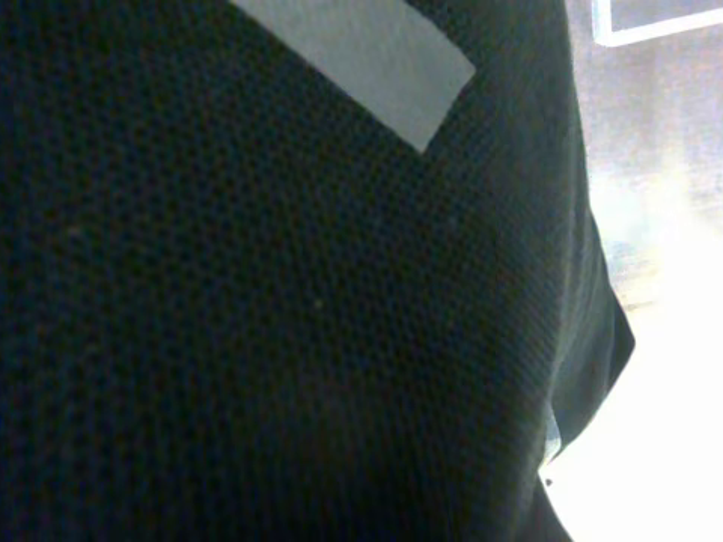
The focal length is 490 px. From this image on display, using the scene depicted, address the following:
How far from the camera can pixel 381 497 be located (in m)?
0.06

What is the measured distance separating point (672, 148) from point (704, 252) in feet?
0.14

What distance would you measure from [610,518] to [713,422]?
0.06 meters

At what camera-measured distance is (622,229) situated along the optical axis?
17.3 cm

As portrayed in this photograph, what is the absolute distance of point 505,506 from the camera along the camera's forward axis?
0.212ft

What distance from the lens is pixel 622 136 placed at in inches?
6.39

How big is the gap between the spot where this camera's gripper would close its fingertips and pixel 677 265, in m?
0.15

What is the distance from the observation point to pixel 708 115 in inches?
6.30

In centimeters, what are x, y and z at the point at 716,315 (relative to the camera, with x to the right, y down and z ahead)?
(14.2, 1.8, 18.5)

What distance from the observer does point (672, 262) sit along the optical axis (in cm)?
17.8

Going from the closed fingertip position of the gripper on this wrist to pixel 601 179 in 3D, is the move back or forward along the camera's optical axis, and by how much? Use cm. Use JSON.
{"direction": "forward", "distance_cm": 7.2}

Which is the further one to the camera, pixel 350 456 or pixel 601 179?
pixel 601 179

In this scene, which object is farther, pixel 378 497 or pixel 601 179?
pixel 601 179

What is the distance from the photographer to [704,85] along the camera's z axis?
15.7cm

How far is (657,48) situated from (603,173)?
0.04 meters

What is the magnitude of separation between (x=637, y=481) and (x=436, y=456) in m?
0.20

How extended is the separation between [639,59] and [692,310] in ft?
0.33

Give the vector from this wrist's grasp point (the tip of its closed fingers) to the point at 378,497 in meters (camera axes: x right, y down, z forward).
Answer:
(-0.004, -0.009, -0.040)

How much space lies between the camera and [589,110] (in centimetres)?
15.9

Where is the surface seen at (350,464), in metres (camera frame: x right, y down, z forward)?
(-0.001, 0.021, 0.054)

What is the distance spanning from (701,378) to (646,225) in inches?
2.98

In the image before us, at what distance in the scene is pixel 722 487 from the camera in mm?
214

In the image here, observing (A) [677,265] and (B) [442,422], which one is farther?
(A) [677,265]

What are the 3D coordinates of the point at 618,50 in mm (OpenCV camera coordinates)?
(84, -72, 153)
